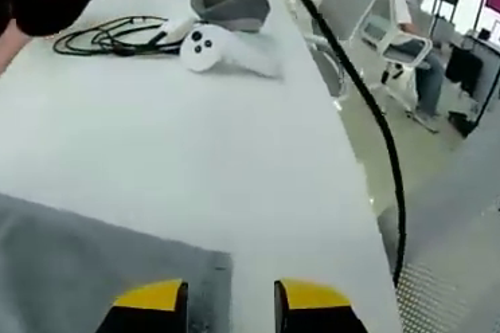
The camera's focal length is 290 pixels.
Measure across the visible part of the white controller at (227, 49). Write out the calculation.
True size ≈ 10.8 cm
Edge pixels: (182, 46), (264, 52)
Size in the image = √((264 - 182)² + (52 - 46)²) = 82 px
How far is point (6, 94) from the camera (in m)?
0.268
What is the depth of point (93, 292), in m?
0.125
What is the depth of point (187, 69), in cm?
35.8
